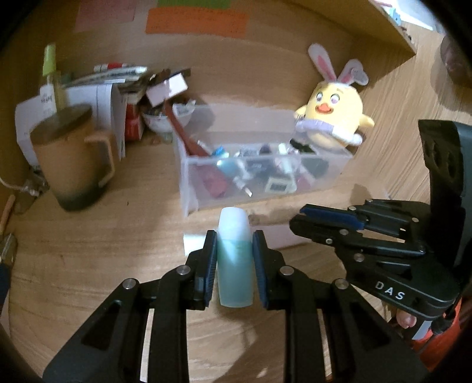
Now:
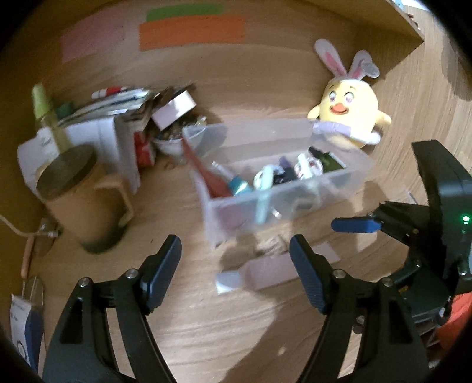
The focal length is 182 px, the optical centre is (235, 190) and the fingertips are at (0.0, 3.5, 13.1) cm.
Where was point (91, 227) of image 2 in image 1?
[73, 180]
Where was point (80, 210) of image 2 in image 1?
[67, 159]
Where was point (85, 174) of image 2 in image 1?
[79, 125]
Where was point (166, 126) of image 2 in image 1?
[158, 104]
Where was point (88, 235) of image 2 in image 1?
[69, 187]
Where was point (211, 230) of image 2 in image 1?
[185, 196]
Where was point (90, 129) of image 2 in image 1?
[88, 92]
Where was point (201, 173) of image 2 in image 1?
[183, 140]
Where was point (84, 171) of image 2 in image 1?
[77, 122]
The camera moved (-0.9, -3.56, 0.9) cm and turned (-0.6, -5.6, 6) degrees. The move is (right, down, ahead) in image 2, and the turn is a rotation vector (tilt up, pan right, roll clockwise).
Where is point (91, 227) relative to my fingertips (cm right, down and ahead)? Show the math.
Match in image 1: (73, 180)
Lens distortion: too large to triangulate
Depth: about 15.1 cm
Right of the camera: about -16.0 cm
Down from the camera: about 4.1 cm
Offset = (right, down, depth) - fingertips = (-16.0, 4.1, 15.1) - (0.0, 3.5, 13.1) = (-16.0, 0.6, 2.0) cm
If I closed now, would that point be between the fingertips? no
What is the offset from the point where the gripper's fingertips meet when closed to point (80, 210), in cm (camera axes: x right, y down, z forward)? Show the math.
Match in image 1: (67, 159)
Lens distortion: too large to triangulate
Depth: about 13.3 cm
Right of the camera: about -15.7 cm
Down from the camera: about 2.0 cm
Offset = (right, down, depth) - fingertips = (-15.7, 2.0, 13.3) - (0.0, 3.5, 13.1) = (-15.7, -1.5, 0.2) cm
If I closed now, would that point be between the fingertips? no
